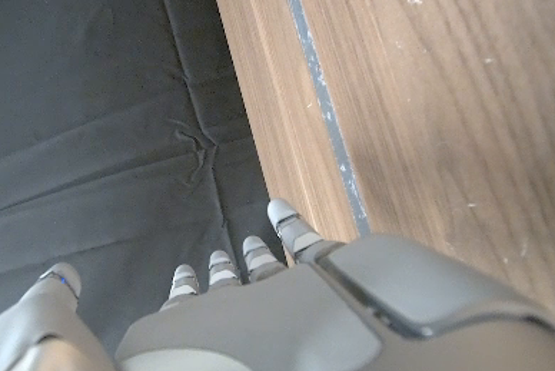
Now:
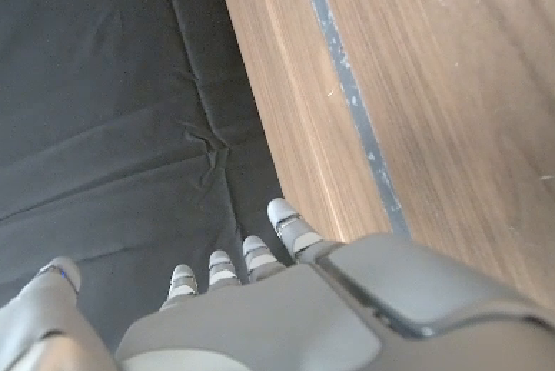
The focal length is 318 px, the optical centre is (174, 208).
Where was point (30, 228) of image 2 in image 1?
[23, 221]
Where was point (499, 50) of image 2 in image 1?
[440, 95]
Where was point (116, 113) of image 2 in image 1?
[108, 109]
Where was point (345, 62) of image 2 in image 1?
[321, 79]
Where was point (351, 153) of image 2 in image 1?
[326, 163]
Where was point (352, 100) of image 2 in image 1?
[327, 116]
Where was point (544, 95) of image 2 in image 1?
[470, 138]
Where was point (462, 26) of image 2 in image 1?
[413, 69]
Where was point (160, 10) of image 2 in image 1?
[152, 7]
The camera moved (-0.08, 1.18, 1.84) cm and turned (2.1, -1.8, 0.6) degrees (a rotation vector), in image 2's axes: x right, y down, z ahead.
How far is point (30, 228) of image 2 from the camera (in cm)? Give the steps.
In image 1: (23, 221)
Lens distortion: small
Corrected for the turn = (23, 221) rotated by (-2.1, 1.8, -0.6) degrees = (35, 234)
Disparity in y = 234 − 228 = 6 px, too small to triangulate
Depth ≈ 53.0 cm
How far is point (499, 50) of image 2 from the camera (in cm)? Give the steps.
In image 1: (440, 95)
Lens distortion: small, but non-square pixels can throw off triangulation
Depth ≈ 11.5 cm
